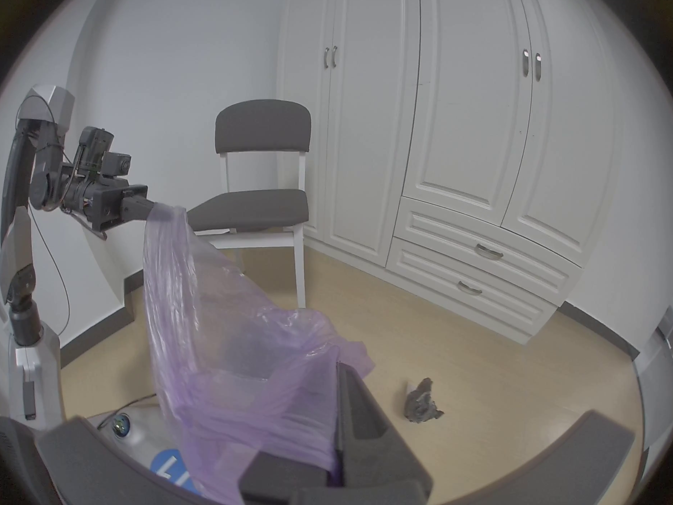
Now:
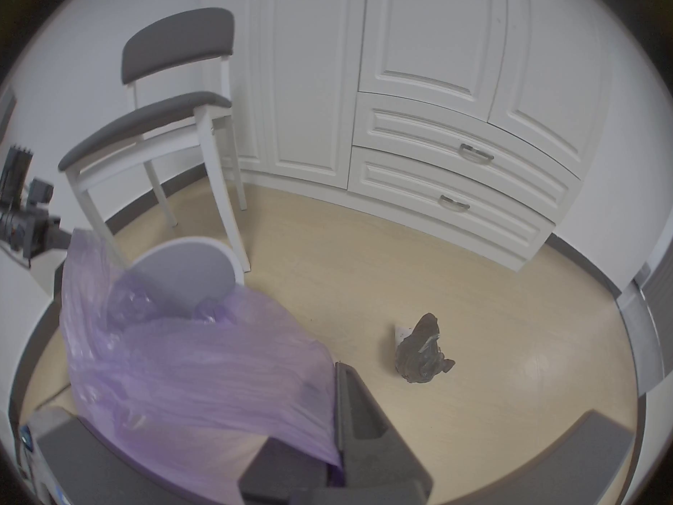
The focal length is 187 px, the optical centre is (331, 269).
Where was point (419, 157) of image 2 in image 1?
[444, 251]
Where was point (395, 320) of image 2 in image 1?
[408, 378]
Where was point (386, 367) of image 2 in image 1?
[397, 413]
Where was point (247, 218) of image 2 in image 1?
[304, 279]
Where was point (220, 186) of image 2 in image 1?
[301, 272]
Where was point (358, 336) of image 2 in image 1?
[380, 386]
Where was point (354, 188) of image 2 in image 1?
[391, 268]
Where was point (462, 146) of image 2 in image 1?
[477, 246]
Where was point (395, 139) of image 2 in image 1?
[426, 236]
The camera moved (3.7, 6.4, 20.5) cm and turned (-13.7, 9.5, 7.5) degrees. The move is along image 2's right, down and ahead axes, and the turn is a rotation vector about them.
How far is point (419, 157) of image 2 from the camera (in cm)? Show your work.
Same point in image 1: (444, 251)
Lens distortion: too large to triangulate
Depth by eye ≈ 51.2 cm
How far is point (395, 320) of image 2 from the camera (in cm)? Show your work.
Same point in image 1: (408, 378)
Lens distortion: too large to triangulate
Depth by eye ≈ 43.7 cm
